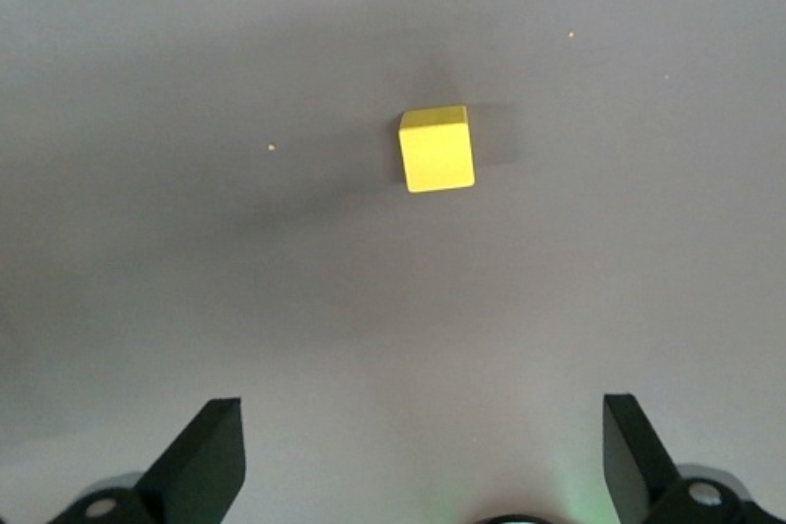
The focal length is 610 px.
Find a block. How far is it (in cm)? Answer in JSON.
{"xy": [435, 149], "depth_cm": 43.8}
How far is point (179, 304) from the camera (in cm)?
54.3
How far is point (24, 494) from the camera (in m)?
0.634
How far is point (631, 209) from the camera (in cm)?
51.1
